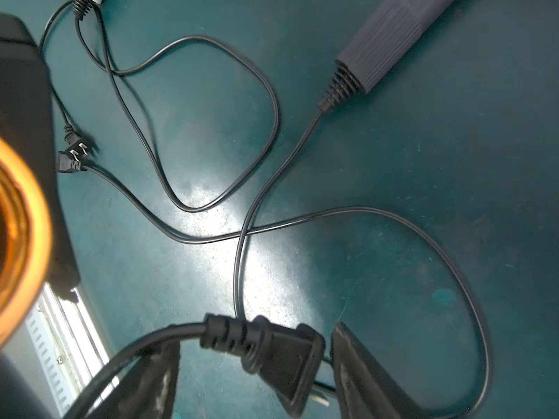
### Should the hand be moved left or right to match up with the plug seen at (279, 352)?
right

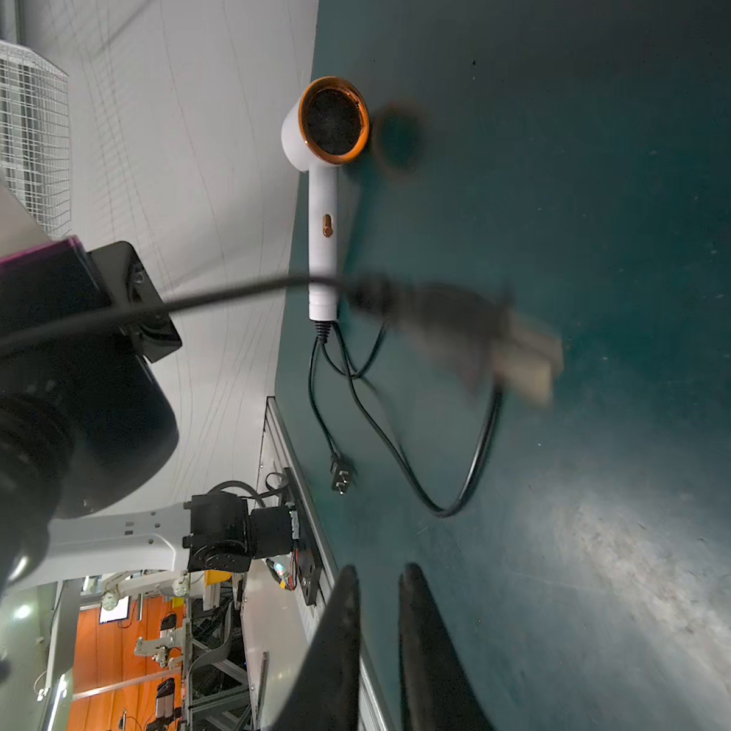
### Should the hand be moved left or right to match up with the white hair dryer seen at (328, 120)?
left

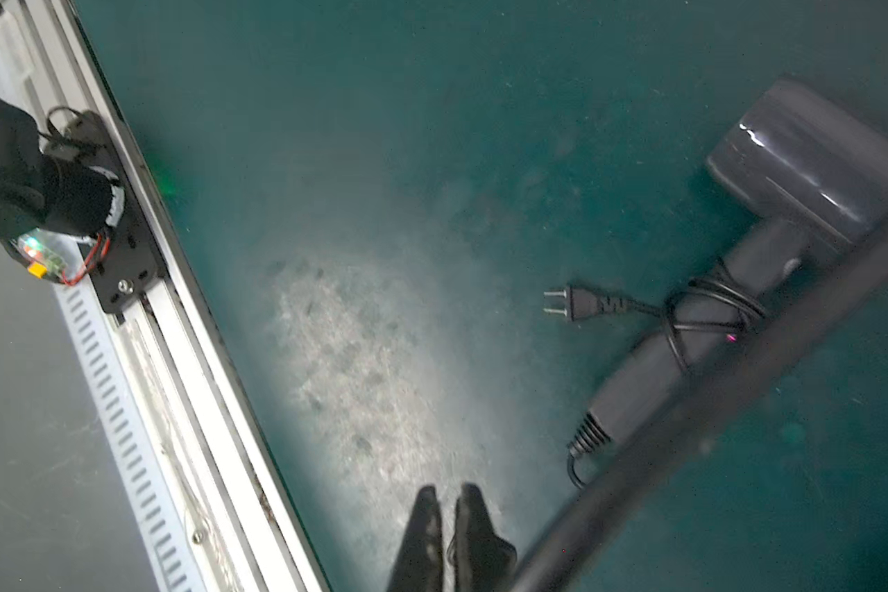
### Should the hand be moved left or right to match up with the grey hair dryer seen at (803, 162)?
right

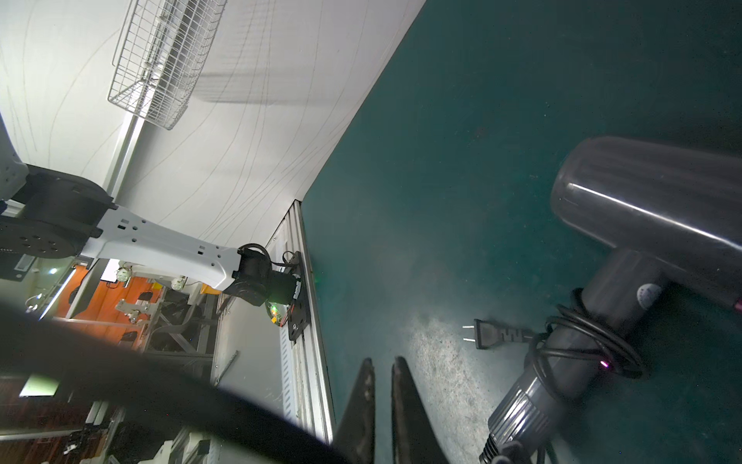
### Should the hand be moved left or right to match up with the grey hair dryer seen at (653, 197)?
right

